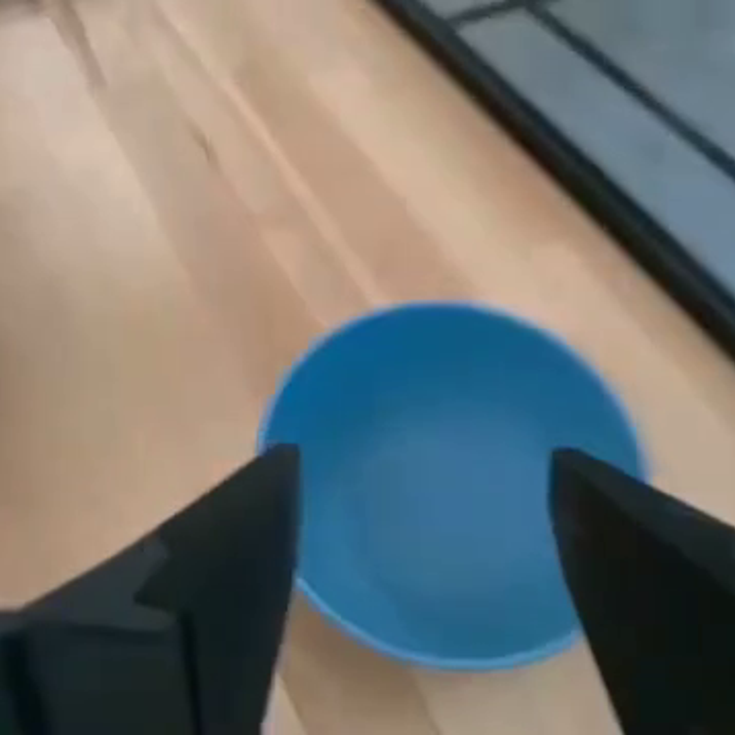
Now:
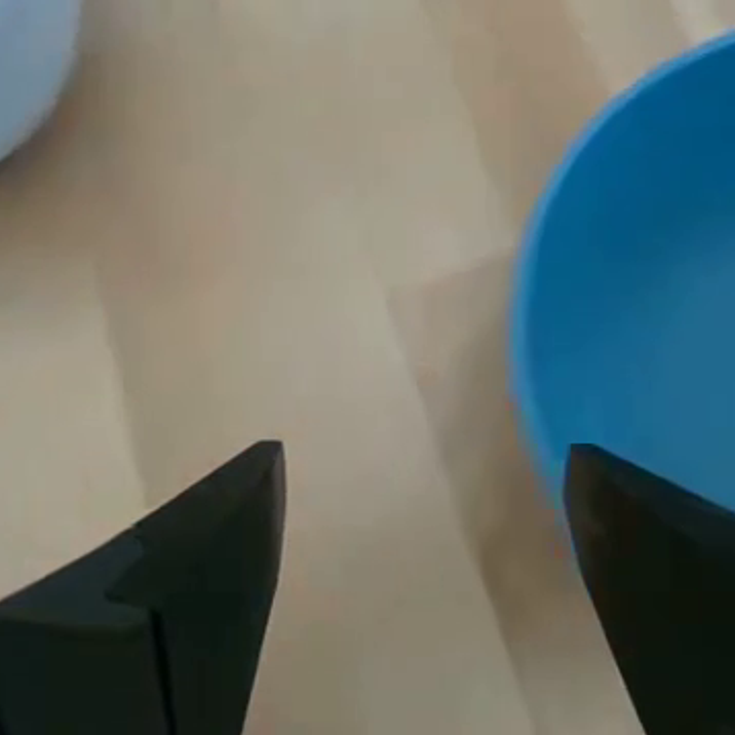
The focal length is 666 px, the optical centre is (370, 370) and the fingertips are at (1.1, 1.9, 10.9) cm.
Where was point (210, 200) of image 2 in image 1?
[59, 436]
